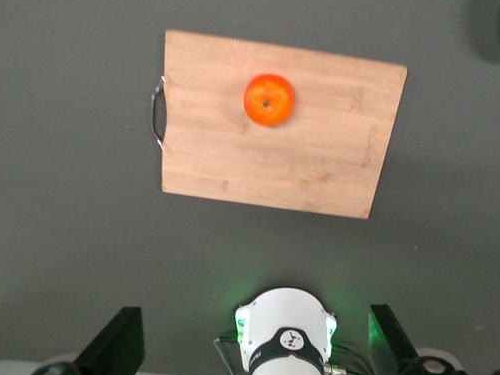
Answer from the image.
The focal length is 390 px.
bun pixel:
not visible
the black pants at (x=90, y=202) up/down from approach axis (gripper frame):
not in view
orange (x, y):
(x=270, y=99)
